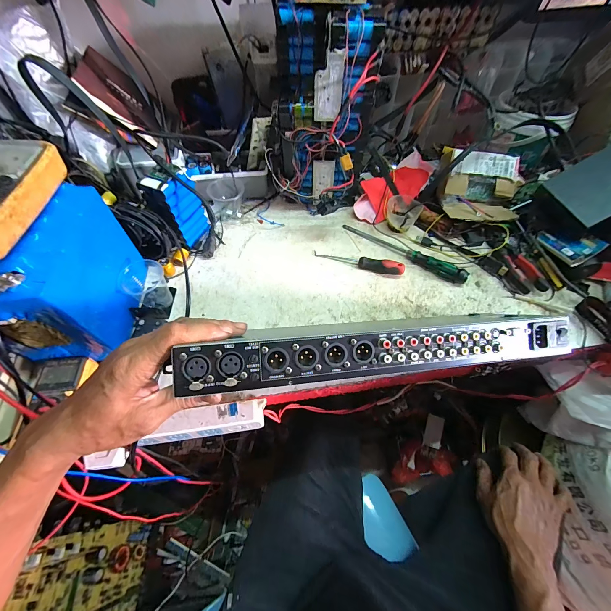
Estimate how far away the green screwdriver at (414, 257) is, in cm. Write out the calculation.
Edges: (343, 228), (468, 278)
Actual size across the line of sight: about 24.6 cm
Apparent size = sqrt((468 - 343)^2 + (278 - 228)^2) = 135 px
Focal length: about 290 px
Distance from the camera = focal length * actual size / apparent size = 290 * 24.6 / 135 = 52.8 cm
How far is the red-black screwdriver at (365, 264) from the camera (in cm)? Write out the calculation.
Edges: (315, 256), (405, 267)
Actual size across the line of sight: about 16.1 cm
Apparent size = sqrt((405 - 315)^2 + (267 - 256)^2) = 91 px
Distance from the camera = focal length * actual size / apparent size = 290 * 16.1 / 91 = 51.3 cm
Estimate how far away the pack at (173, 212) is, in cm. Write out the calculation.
Edges: (144, 177), (205, 238)
Actual size across the line of sight: about 15.0 cm
Apparent size = sqrt((205 - 144)^2 + (238 - 177)^2) = 86 px
Distance from the camera = focal length * actual size / apparent size = 290 * 15.0 / 86 = 50.6 cm
